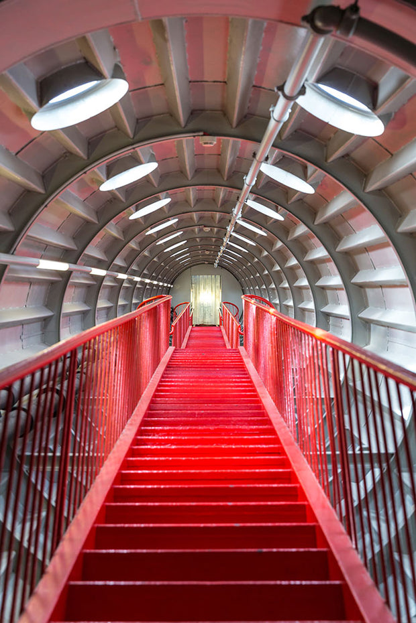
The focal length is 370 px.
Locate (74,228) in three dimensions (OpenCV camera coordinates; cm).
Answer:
(-305, -189, 848)

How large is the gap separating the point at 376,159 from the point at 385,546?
20.6 feet

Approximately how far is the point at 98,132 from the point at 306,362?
15.7ft

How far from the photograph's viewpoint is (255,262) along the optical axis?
18156 millimetres

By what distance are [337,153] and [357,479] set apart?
4.80 meters

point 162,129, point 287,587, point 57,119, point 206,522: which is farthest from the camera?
point 162,129

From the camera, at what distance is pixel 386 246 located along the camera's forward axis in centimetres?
710

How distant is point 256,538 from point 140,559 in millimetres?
768

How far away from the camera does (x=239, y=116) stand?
5.44m

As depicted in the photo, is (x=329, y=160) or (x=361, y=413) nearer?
(x=329, y=160)

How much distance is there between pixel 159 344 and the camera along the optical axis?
663 cm

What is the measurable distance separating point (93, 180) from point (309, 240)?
6069 mm

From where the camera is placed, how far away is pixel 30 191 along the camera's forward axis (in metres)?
5.95

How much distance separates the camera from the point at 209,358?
7.52 meters

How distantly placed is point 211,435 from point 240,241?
497 inches

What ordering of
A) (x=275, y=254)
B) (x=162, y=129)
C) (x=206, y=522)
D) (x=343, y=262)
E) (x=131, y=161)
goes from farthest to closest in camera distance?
1. (x=275, y=254)
2. (x=343, y=262)
3. (x=131, y=161)
4. (x=162, y=129)
5. (x=206, y=522)

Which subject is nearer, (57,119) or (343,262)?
(57,119)

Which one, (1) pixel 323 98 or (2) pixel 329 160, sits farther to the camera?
(2) pixel 329 160

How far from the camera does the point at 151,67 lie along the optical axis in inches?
181

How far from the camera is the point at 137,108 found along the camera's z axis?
17.6ft

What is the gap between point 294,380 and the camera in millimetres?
3748

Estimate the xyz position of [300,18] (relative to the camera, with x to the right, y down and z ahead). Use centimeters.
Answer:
(68, -215, 273)

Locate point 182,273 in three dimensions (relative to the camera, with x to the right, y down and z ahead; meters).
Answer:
(-1.82, -2.74, 26.84)
